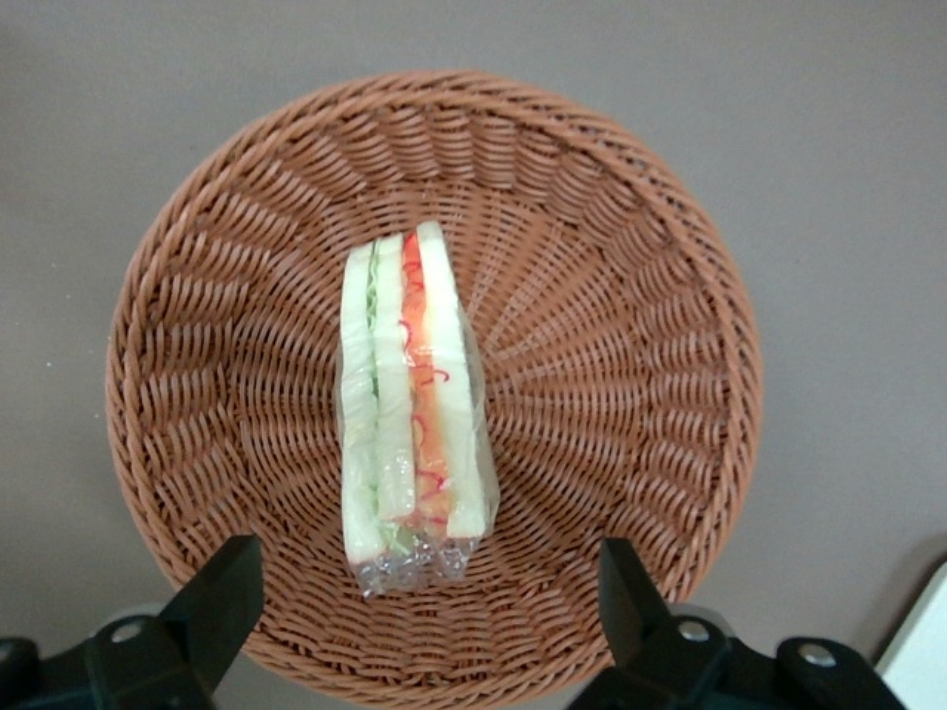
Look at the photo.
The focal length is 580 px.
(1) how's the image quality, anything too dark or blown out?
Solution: Lighting is fairly even and the scene is clear enough, though the image is a little soft.
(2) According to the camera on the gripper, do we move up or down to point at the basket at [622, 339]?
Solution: up
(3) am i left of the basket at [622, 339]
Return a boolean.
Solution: True
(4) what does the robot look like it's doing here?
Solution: probably picking or placing a wrapped sandwich
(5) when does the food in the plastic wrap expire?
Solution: can't tell from the photo
